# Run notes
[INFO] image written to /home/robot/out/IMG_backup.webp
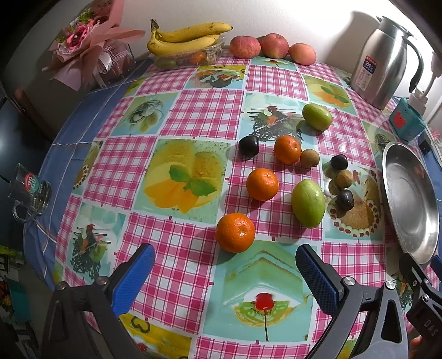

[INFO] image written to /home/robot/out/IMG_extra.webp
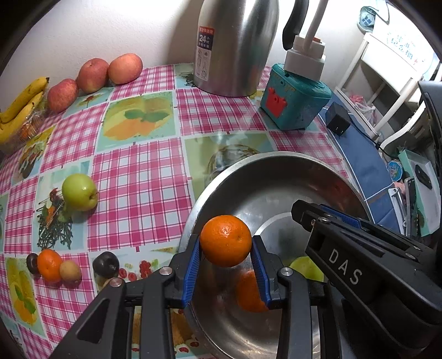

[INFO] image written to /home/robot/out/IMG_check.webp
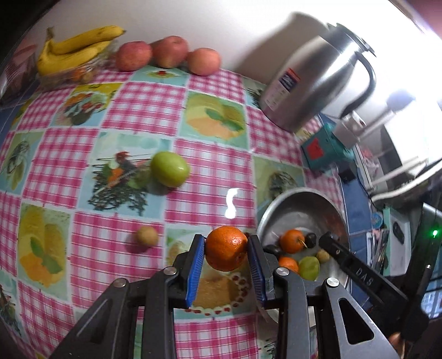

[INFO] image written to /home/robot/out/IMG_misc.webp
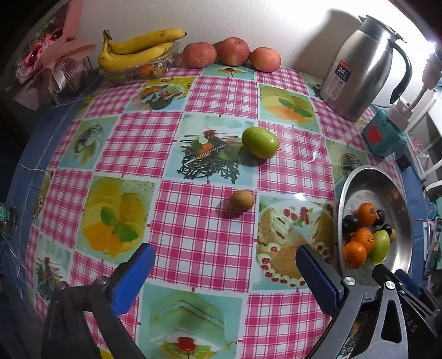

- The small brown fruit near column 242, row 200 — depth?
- 17.8 cm
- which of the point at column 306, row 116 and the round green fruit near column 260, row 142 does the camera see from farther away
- the point at column 306, row 116
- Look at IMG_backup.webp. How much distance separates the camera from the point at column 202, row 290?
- 15.4 cm
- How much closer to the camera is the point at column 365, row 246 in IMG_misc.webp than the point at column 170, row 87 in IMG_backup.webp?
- 13.4 cm
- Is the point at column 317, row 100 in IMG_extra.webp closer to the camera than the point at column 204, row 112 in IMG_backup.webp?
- yes
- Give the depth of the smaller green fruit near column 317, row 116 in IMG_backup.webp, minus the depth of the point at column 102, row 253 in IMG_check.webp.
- 5.3 cm
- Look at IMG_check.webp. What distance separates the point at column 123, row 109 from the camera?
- 20.8 cm
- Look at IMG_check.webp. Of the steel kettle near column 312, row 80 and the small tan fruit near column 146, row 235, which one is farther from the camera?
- the steel kettle
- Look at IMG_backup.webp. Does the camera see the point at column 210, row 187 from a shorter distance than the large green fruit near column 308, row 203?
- no
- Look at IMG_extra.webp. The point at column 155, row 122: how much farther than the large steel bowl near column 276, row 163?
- 3.1 cm
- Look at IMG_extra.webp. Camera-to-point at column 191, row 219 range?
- 12.7 cm
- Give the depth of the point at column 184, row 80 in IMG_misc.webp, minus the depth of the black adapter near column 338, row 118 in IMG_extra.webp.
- 4.6 cm
